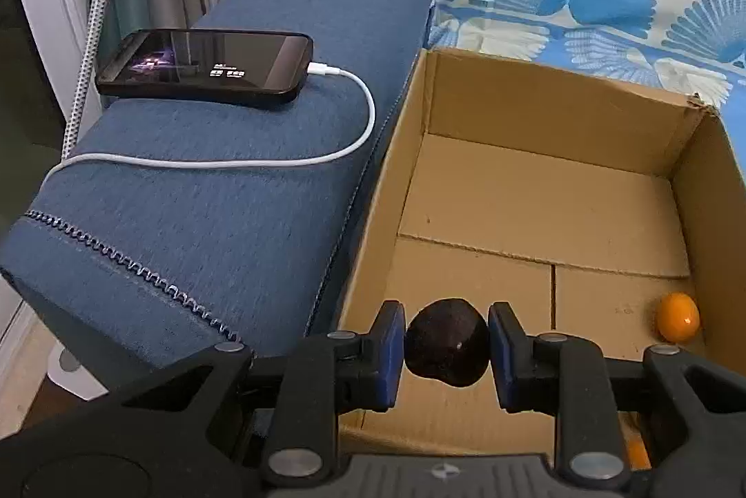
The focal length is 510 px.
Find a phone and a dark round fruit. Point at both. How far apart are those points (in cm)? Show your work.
Phone: at (215, 65), depth ≈ 33.2 cm
Dark round fruit: at (446, 337), depth ≈ 13.3 cm
Gap across the image ≈ 20.9 cm
Depth gap = 33.2 - 13.3 = 19.9 cm
Total distance = √(gap across the image² + depth gap²) = √(20.9² + 19.9²) = 28.9 cm
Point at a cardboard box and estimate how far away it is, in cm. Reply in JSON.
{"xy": [564, 197], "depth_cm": 48.4}
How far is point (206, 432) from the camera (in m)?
0.065
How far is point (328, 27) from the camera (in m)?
0.426
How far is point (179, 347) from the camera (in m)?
0.226
